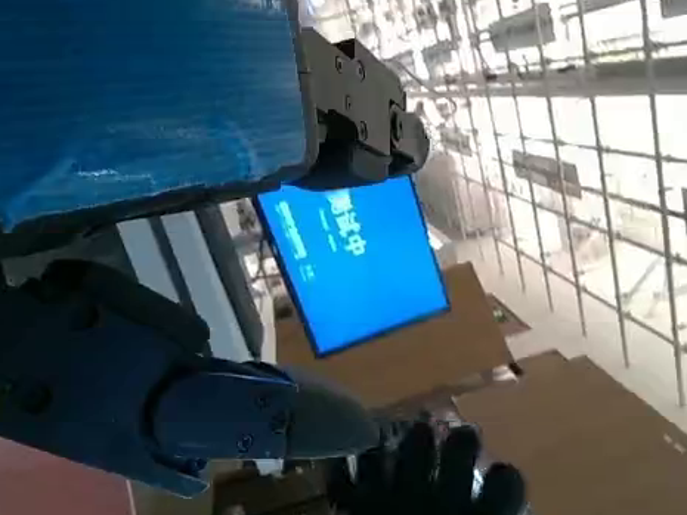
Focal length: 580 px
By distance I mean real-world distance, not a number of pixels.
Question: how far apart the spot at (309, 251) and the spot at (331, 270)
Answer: ~0.07 meters

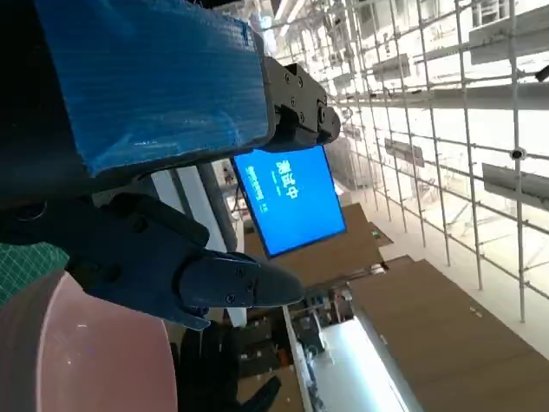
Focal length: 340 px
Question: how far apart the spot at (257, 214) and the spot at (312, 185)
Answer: ~0.24 meters

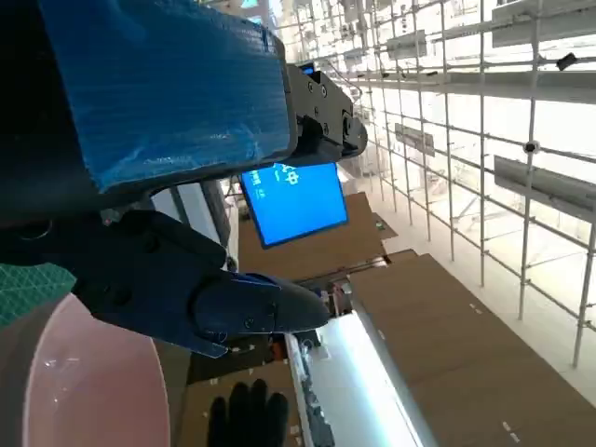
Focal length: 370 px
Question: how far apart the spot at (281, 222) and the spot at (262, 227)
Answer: ~0.07 meters

